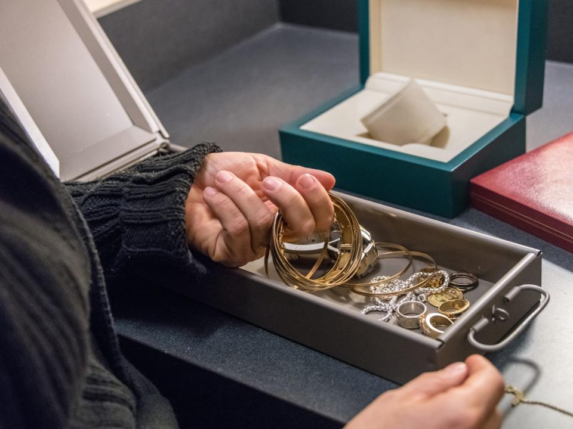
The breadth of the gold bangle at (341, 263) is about 0.065 meters.
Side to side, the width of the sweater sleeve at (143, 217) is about 0.114 meters.
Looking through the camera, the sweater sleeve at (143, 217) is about 0.731 meters away.
